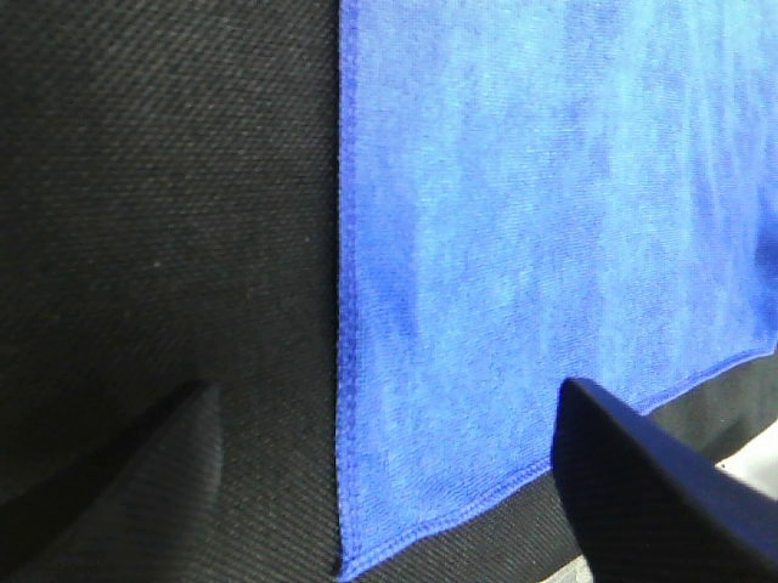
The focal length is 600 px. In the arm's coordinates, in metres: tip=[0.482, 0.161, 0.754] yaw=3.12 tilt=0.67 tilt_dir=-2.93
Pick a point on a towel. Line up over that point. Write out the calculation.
Towel: pixel (561, 164)
Going straight down, the gripper lands at: (299, 369)
Gap right in the image ≈ 0.110 m
Gap up in the image ≈ 0.047 m
Image right, in the arm's axes = (cos(yaw), sin(yaw)) = (cos(3.12), sin(3.12)) = (-1.000, 0.022)
Image up, in the arm's axes = (-sin(yaw), cos(yaw)) = (-0.022, -1.000)
Move = gap right * image right + gap up * image up = 0.110 * (-1.000, 0.022) + 0.047 * (-0.022, -1.000) = (-0.111, -0.045) m
Goal = tip + move = (0.482, 0.161) + (-0.111, -0.045) = (0.371, 0.116) m
Distance to move = sqrt((-0.111)^2 + (-0.045)^2) = 0.120 m
Lined up before moving (within 0.02 m)? 0.120 >= 0.02, so no
